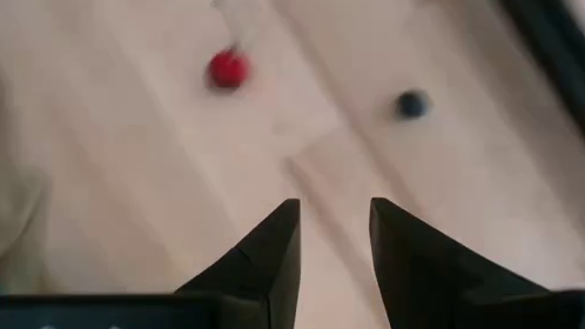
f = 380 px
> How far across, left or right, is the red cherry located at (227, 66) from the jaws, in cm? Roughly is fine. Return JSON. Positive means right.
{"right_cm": -5}
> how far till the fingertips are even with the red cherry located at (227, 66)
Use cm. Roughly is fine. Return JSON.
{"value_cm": 12}
